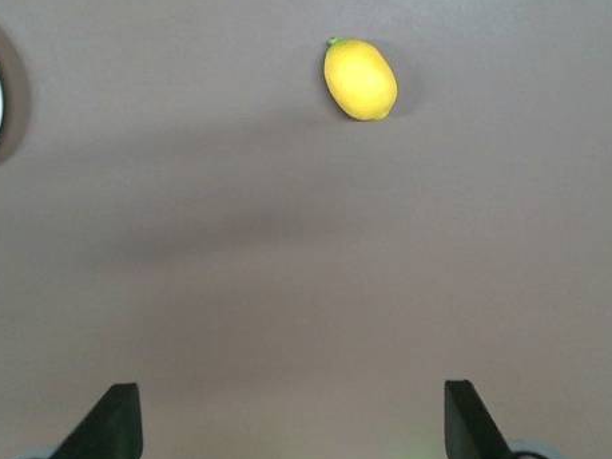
The image puts the point at <565, 142> at a depth of 55.0cm.
The image puts the point at <201, 442> at a depth of 70.9cm.
The image puts the point at <608, 56> at a depth of 51.7cm.
The image puts the point at <262, 133> at a depth of 56.6cm.
